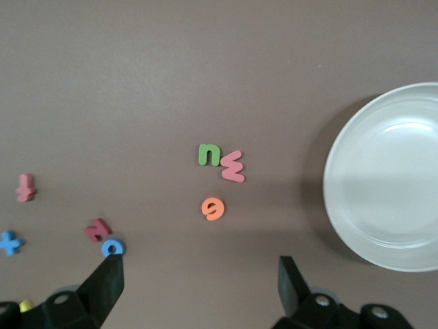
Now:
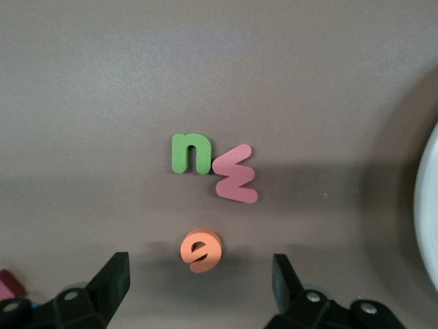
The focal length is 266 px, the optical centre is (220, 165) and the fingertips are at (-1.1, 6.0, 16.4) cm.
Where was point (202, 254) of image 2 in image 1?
[213, 210]
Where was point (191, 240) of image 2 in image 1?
[208, 202]
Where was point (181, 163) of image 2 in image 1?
[203, 160]
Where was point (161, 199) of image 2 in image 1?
[191, 179]
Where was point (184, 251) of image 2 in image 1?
[203, 208]
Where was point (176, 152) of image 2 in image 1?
[201, 154]
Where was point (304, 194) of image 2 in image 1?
[270, 178]
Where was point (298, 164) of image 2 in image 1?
[267, 161]
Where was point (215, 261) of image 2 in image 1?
[220, 214]
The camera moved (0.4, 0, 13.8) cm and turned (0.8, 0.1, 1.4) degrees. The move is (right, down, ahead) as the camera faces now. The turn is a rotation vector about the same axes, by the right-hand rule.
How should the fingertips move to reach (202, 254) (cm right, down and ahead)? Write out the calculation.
In image 1: (213, 210)
Lens distortion: small
With the camera's turn undone = (213, 210) rotated by (-0.8, -0.1, -1.4) degrees = (214, 214)
Parallax in y = 214 − 254 = -40 px
Pixels from centre = 214 − 165 = 49 px
Depth = (focal length × move down − pixels from centre × move ahead) / parallax = (266 × 0 − 49 × 13.8) / (-40) = (0 − 676.2) / (-40) = -676.2 / (-40) = 16.9 cm
Right of the camera = (x − centre x) × depth / focal length = (202 − 220) × 16.9 / 266 = -1.1 cm
Down from the camera = (y − centre y) × depth / focal length = (254 − 165) × 16.9 / 266 = 5.7 cm
From the fingertips = (right, down, depth) − fingertips = (-1.1, 5.7, 16.9) − (-1.1, 6.0, 16.4) = (0.0, -0.3, 0.5) cm
Is that point where the fingertips would close? maybe
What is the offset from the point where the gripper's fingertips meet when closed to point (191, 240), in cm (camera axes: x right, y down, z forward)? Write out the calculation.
In image 1: (208, 202)
Lens distortion: small
With the camera's turn undone = (208, 202) rotated by (-0.8, -0.1, -1.4) degrees = (208, 206)
Parallax in y = 206 − 240 = -34 px
Pixels from centre = 206 − 165 = 41 px
Depth = (focal length × move down − pixels from centre × move ahead) / parallax = (266 × 0 − 41 × 13.8) / (-34) = (0 − 565.8) / (-34) = -565.8 / (-34) = 16.6 cm
Right of the camera = (x − centre x) × depth / focal length = (191 − 220) × 16.6 / 266 = -1.8 cm
Down from the camera = (y − centre y) × depth / focal length = (240 − 165) × 16.6 / 266 = 4.7 cm
From the fingertips = (right, down, depth) − fingertips = (-1.8, 4.7, 16.6) − (-1.1, 6.0, 16.4) = (-0.7, -1.3, 0.2) cm
Is that point where the fingertips would close? maybe
